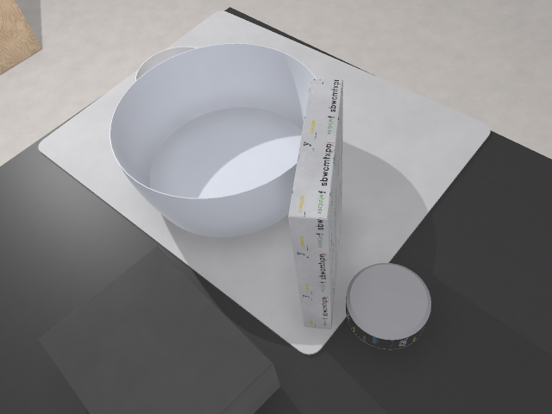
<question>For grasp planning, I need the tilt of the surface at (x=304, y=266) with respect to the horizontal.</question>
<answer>90 deg</answer>
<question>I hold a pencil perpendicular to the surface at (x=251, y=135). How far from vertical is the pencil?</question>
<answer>0 deg</answer>
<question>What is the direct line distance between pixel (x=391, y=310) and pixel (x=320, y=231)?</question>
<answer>16.9 centimeters</answer>
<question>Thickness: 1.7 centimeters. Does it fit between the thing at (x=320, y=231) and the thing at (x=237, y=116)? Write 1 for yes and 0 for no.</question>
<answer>0</answer>
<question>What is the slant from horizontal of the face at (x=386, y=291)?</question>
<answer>0 deg</answer>
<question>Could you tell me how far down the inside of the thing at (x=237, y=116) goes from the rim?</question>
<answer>9.7 centimeters</answer>
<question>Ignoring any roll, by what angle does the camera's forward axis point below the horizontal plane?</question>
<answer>54 deg</answer>
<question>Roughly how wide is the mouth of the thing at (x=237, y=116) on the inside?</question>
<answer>25.2 centimeters</answer>
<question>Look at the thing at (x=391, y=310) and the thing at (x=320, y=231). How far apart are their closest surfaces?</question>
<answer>1.3 centimeters</answer>
